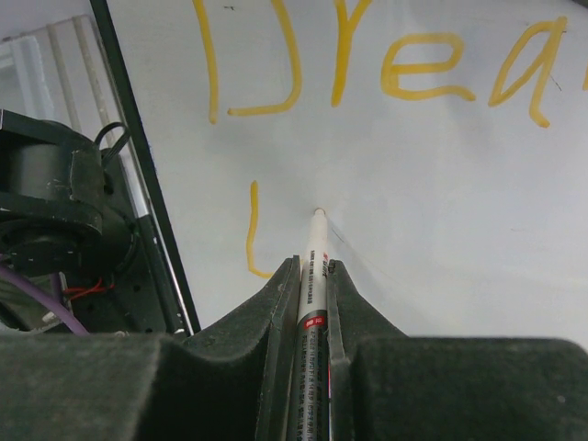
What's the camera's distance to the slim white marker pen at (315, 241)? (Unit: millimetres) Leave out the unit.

157

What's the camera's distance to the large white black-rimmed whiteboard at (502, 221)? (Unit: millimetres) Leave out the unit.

185

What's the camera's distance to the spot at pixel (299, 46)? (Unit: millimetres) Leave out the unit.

146

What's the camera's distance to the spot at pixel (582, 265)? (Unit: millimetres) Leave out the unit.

196

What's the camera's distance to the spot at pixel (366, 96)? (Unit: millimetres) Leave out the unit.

155

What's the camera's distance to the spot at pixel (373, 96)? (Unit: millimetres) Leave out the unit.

154

